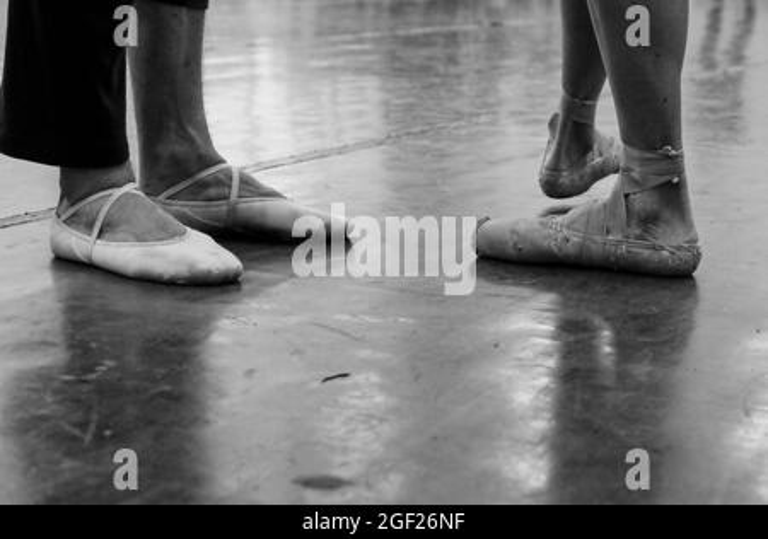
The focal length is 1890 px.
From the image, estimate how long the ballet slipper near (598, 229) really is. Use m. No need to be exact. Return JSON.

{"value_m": 0.2}

